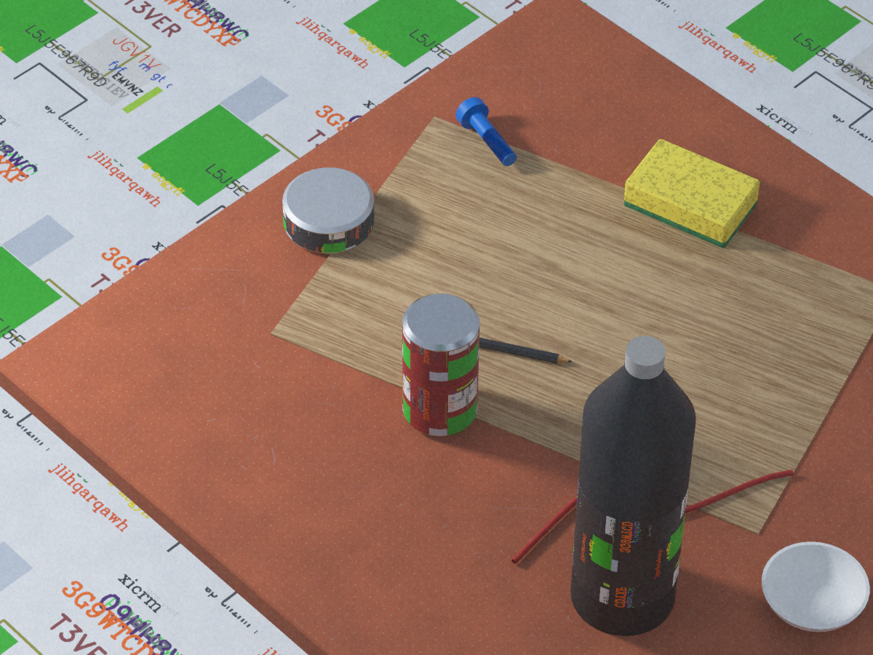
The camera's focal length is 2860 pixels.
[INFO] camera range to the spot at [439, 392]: 2.46 metres
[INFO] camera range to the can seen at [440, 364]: 2.43 metres
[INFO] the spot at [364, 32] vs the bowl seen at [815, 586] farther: the spot at [364, 32]
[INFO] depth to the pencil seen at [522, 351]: 2.57 metres
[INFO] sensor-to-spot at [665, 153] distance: 2.70 metres
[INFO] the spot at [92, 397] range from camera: 2.54 metres
